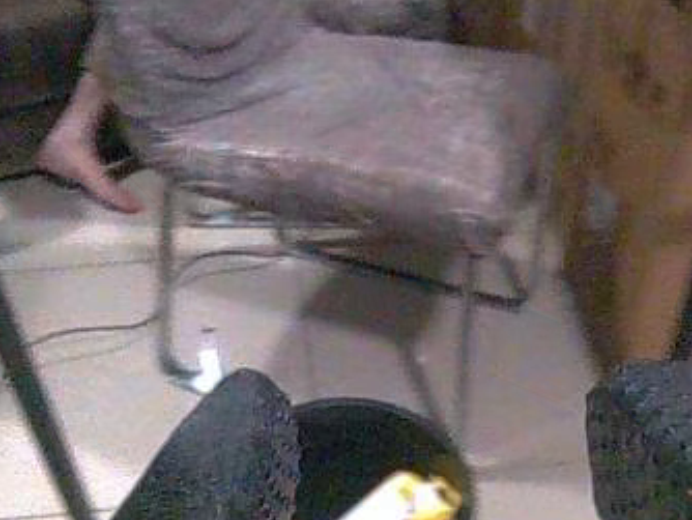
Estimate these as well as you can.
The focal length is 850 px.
Need depth of pixel <606, 257> from the camera. Tell me briefly.
Answer:
The z-distance from the camera to pixel <606, 257> is 123.1 cm.
depth check: pixel <313, 199> vs pixel <686, 456>, which is farther
Tell me briefly.
Answer:
Between pixel <686, 456> and pixel <313, 199>, the one that lies farther from the camera is pixel <313, 199>.
What is the depth value of pixel <168, 286>? Tell me briefly.
Answer:
In camera coordinates, pixel <168, 286> has a depth of 115.1 cm.
What's the range from the camera to pixel <539, 141>? Tell me briefly.
Answer:
From where the picture was taken, pixel <539, 141> is about 102.6 cm away.
How far does the camera sit from pixel <173, 384>? Tell me briefly.
Answer:
Pixel <173, 384> sits 126.2 cm from the camera.
From this vantage point, how far off is pixel <624, 185>? Tell me briefly.
Answer:
The distance from the camera to pixel <624, 185> is 116.6 cm.
So how far is pixel <686, 456> from pixel <313, 199>? Tell me briefly.
Answer:
A string stretched from pixel <686, 456> to pixel <313, 199> would measure 87.3 cm.
